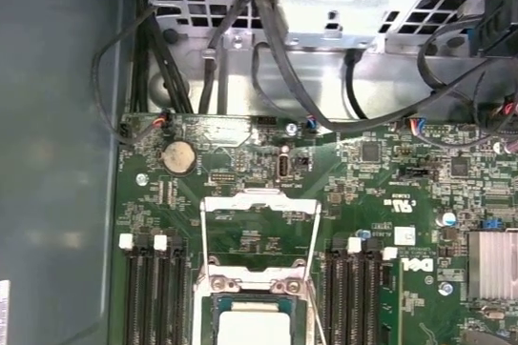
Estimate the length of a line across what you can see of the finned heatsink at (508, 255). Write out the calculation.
Real size ≈ 4.1 cm
Edge pixels: (508, 232), (508, 298)
Size in pixels = 298 - 232 = 66 px
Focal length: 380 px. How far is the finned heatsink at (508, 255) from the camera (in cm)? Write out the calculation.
Distance = focal length * real size / size in pixels = 380 * 4.1 / 66 = 23.6 cm
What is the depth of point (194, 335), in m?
0.23
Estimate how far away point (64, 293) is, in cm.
18.0
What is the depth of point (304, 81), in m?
0.26
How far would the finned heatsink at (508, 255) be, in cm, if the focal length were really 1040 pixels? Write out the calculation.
Distance = focal length * real size / size in pixels = 1040 * 4.1 / 66 = 64.6 cm
